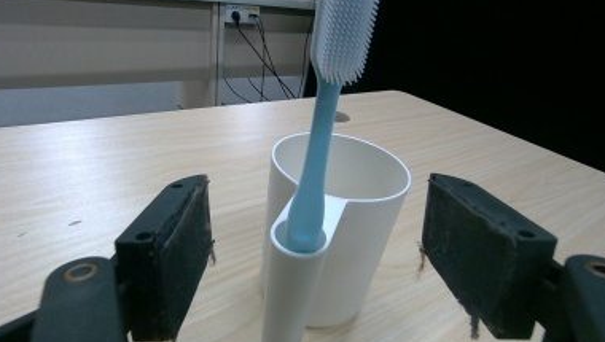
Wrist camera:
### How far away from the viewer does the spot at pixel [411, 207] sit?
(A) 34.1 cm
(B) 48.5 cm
(A) 34.1 cm

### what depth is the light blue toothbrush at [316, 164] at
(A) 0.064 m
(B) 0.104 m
(B) 0.104 m

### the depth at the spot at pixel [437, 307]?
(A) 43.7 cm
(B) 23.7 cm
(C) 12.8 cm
(B) 23.7 cm

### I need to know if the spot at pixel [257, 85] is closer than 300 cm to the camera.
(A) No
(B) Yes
(B) Yes

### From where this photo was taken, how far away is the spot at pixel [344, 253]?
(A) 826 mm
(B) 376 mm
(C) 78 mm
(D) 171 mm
(D) 171 mm

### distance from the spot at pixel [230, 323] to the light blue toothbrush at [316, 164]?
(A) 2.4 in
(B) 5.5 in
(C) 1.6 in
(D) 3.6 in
(B) 5.5 in

